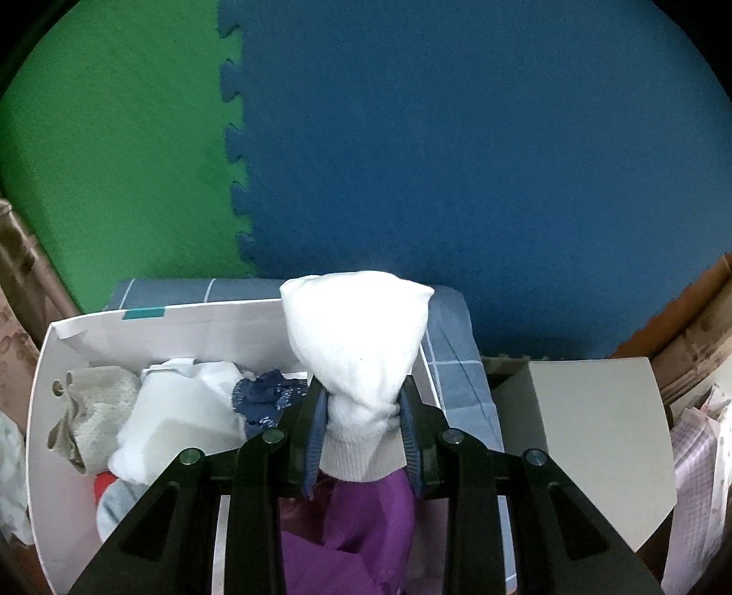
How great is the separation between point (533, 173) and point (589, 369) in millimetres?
339

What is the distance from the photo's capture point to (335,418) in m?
0.109

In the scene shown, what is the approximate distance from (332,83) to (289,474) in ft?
0.893

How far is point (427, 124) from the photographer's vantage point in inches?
8.59

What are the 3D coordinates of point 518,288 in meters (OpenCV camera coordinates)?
(0.246, -0.036, 0.401)

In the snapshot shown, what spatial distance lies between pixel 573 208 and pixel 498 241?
117 millimetres

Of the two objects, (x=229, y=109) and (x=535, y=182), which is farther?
(x=535, y=182)

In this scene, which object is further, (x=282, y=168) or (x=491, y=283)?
(x=491, y=283)

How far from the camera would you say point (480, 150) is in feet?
0.769

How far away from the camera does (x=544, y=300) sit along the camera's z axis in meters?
0.419

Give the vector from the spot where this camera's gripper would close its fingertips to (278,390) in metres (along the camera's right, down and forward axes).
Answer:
(-0.061, 0.021, 0.058)

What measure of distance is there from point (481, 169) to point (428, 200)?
0.229 feet

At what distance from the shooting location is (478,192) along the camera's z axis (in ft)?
0.906

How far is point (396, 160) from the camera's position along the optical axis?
0.254 meters

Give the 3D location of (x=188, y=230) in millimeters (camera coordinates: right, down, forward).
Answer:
(-238, -110, 318)

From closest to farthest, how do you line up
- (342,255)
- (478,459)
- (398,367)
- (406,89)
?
(478,459), (398,367), (406,89), (342,255)

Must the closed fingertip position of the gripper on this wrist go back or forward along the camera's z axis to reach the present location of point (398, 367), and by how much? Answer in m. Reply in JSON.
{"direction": "back", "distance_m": 0.022}

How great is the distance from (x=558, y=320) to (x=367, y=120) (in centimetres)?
49.7

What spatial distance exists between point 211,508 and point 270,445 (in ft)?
0.088

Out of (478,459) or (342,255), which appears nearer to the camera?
(478,459)

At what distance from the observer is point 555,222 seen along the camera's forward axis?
0.293 meters

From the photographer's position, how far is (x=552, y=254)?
338 millimetres

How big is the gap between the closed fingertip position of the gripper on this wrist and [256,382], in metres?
0.104

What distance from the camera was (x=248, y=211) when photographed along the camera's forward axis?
306 mm

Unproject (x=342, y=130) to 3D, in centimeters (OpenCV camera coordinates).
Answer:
(-2.0, -17.1, 22.8)

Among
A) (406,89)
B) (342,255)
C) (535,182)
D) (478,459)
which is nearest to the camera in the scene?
(478,459)

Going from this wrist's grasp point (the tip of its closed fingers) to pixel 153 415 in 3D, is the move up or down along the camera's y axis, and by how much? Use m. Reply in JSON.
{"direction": "down", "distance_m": 0.037}
